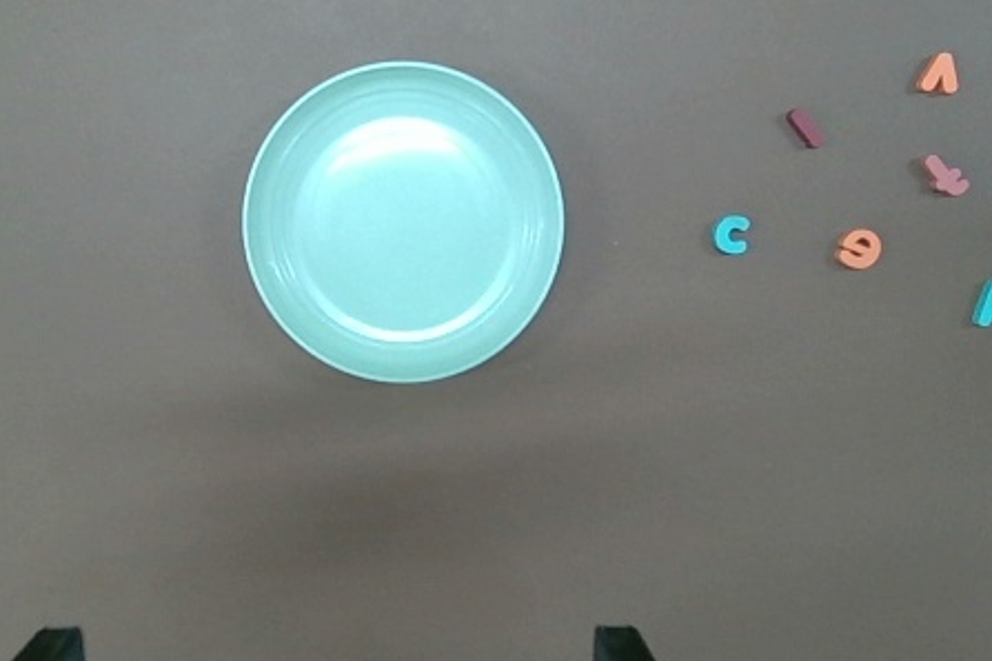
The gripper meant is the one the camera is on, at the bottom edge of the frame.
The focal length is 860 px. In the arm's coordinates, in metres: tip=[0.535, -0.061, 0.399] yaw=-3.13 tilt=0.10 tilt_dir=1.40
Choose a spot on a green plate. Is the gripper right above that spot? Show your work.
Green plate: at (405, 218)
Going straight down, the gripper lands at: (390, 302)
Error right in the picture ≈ 0.011 m
Error up in the picture ≈ 0.054 m
Picture right, in the arm's axes = (cos(yaw), sin(yaw)) = (cos(-3.13), sin(-3.13)) = (-1.000, -0.012)
Picture up, in the arm's axes = (-sin(yaw), cos(yaw)) = (0.012, -1.000)
Move = error right × picture right + error up × picture up = 0.011 × (-1.000, -0.012) + 0.054 × (0.012, -1.000) = (-0.010, -0.054) m
Goal = tip + move = (0.535, -0.061) + (-0.010, -0.054) = (0.525, -0.115) m
Distance to move = √((-0.010)² + (-0.054)²) = 0.055 m
Lined up (within 0.02 m)? 0.055 ≥ 0.02, so no
